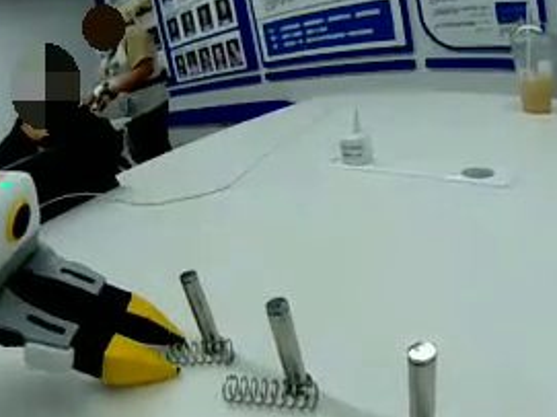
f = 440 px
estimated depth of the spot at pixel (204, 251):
42.5 centimetres
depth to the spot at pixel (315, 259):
36.5 centimetres
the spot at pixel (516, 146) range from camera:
55.1 centimetres
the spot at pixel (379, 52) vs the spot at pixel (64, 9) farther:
the spot at pixel (64, 9)
